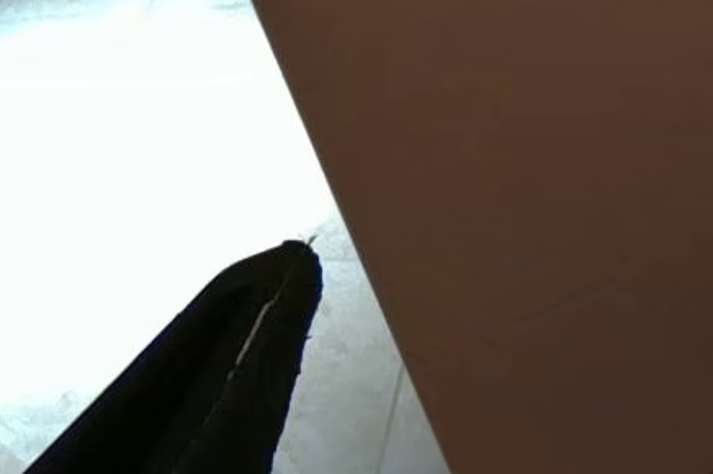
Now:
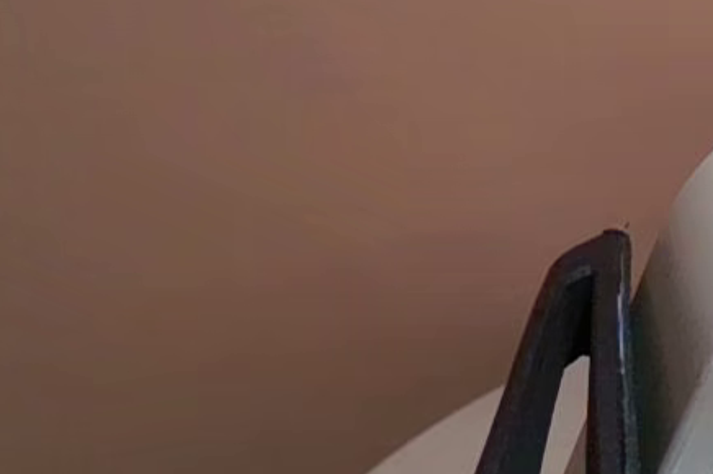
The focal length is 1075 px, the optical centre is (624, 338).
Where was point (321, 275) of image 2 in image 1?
out of view
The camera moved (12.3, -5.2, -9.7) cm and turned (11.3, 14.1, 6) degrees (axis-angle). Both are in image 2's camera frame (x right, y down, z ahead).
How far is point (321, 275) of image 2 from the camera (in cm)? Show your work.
Same point in image 1: out of view, so can't triangulate
Estimated depth: about 50.6 cm
